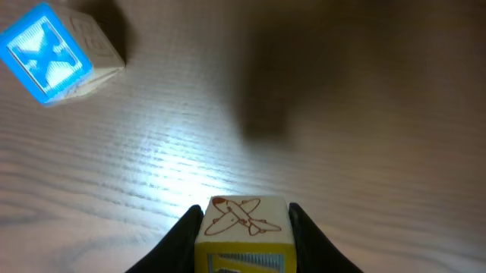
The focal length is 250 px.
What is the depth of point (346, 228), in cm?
15.5
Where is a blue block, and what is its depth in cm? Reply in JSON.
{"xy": [42, 55], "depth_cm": 9.8}
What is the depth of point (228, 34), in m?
0.124
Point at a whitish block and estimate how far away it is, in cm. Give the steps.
Position in the image: (245, 243)
Opposite edges: (198, 234), (291, 234)
Apparent span = 291 − 198 = 93 px
Real span ≈ 2.9 cm
Distance from the camera = focal length × real span ÷ apparent span = 250 × 2.9 ÷ 93 = 7.8 cm
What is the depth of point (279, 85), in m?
0.131
